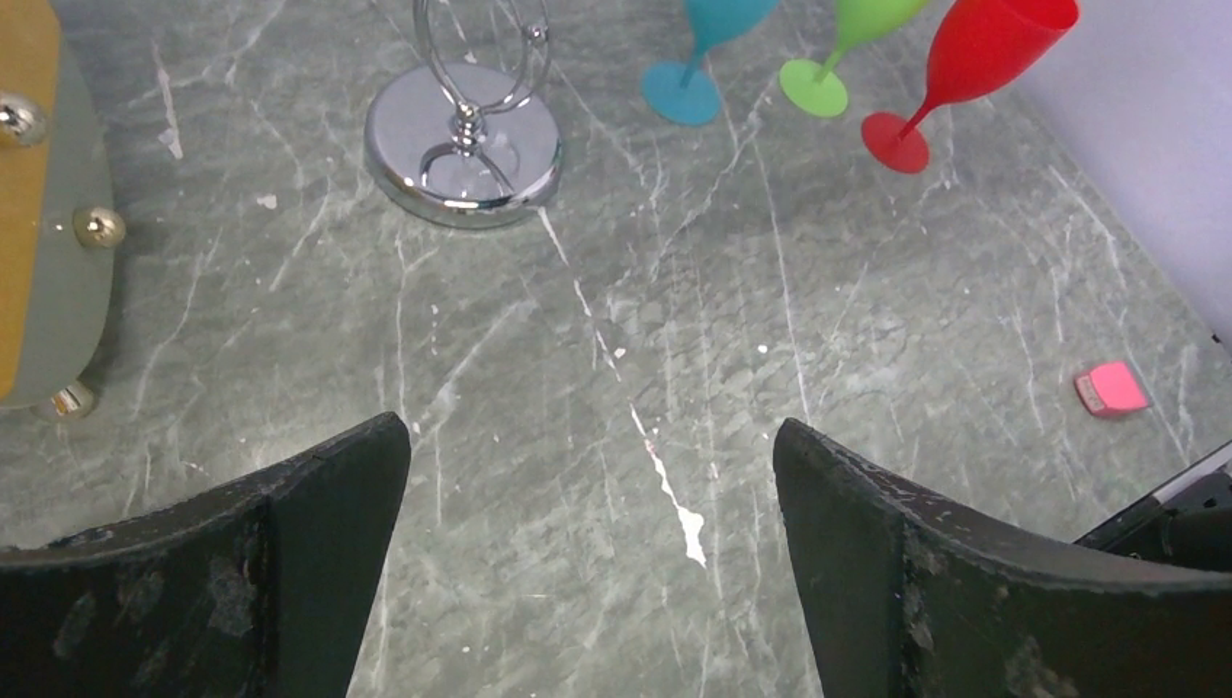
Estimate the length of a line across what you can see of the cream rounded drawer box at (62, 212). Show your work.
Physical size ≈ 20.0 cm
Opposite edges: (62, 41), (62, 418)
Size in the image = 418 − 41 = 377 px
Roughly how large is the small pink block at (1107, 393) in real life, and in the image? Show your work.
Physical size ≈ 4.7 cm
Opposite edges: (1084, 404), (1134, 381)
Size in the image = √((1134 − 1084)² + (404 − 381)²) = 55 px
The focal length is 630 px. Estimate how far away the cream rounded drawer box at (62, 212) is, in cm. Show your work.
Distance = focal length × physical size / size in the image = 630 × 20.0 / 377 = 33.4 cm
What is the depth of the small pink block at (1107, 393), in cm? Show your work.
Distance = focal length × physical size / size in the image = 630 × 4.7 / 55 = 53.8 cm
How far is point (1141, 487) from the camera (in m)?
0.510
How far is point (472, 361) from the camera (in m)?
0.411
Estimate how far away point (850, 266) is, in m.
0.530
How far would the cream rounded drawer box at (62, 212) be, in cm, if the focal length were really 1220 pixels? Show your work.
Distance = focal length × physical size / size in the image = 1220 × 20.0 / 377 = 64.7 cm
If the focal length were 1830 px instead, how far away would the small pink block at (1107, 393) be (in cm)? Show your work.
Distance = focal length × physical size / size in the image = 1830 × 4.7 / 55 = 156.4 cm
